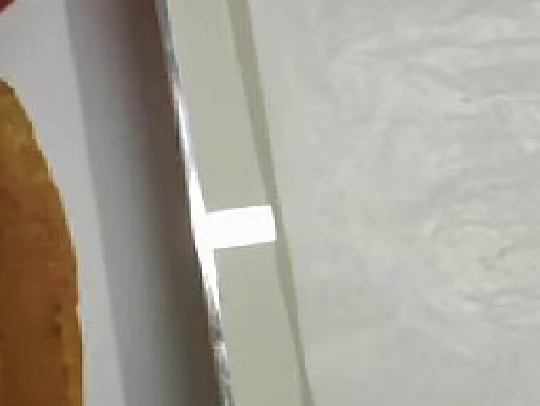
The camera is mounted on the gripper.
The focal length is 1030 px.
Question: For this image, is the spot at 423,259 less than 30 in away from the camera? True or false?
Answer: True

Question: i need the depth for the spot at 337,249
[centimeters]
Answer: Roughly 31.6 cm from the viewpoint.

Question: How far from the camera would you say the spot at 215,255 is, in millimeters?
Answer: The camera is 302 mm from the spot at 215,255.

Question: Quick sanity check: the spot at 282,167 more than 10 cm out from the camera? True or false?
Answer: True

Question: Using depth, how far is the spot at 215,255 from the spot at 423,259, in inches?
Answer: Around 2.7 in.

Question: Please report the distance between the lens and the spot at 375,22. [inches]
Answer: It's about 13.3 in away.

